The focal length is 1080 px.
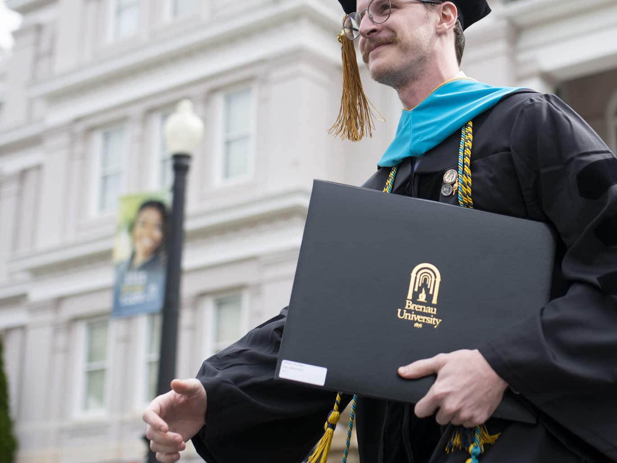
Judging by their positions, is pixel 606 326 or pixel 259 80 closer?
pixel 606 326

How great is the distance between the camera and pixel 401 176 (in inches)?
131

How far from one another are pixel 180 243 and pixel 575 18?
39.1 feet

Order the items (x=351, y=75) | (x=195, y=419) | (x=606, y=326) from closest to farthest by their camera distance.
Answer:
(x=606, y=326)
(x=195, y=419)
(x=351, y=75)

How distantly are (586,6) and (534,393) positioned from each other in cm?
1921

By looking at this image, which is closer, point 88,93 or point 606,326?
point 606,326

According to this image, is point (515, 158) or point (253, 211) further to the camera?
point (253, 211)

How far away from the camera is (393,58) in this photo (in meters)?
3.34

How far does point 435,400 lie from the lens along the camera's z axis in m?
2.58

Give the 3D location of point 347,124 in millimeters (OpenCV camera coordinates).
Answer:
(137, -377, 3799)

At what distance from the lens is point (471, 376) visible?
260 cm

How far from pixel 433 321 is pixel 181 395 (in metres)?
0.79

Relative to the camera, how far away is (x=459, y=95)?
3.23 meters

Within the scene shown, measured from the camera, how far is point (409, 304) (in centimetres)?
272

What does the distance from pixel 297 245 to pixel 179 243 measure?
9.91 meters

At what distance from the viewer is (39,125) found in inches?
1169

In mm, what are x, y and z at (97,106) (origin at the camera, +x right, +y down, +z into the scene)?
(-5046, -3010, 26307)

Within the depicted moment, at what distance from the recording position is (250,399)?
3125mm

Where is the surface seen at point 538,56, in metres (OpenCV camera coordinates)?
(4.57, -3.49, 21.18)

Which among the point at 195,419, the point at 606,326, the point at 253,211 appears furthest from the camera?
the point at 253,211

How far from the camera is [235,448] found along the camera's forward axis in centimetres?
320

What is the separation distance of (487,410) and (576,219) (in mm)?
560

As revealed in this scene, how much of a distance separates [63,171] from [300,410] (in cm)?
2436
